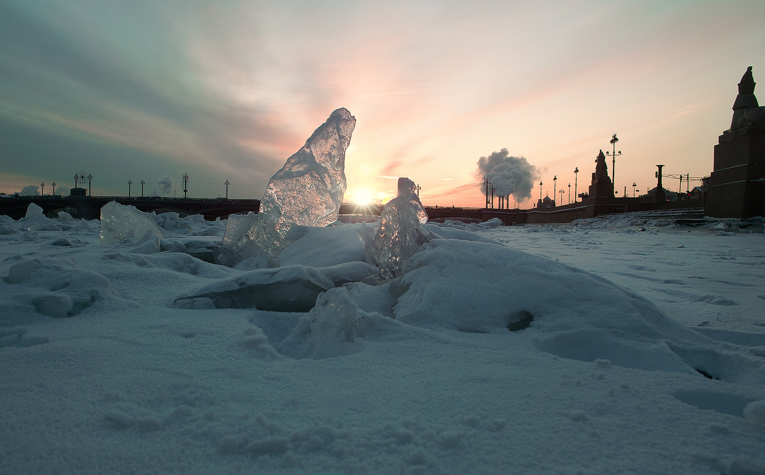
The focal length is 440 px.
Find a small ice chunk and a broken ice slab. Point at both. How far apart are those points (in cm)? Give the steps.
Small ice chunk: pixel (400, 230), depth ≈ 236.0 cm
Broken ice slab: pixel (275, 288), depth ≈ 212.2 cm
Difference across the image ≈ 67.0 cm
Depth difference = 236.0 − 212.2 = 23.8 cm
Total distance = √(difference across the image² + depth difference²) = √(67.0² + 23.8²) = 71.1 cm
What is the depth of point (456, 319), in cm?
178.8
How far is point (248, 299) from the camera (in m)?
2.101
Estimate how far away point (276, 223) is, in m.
3.514
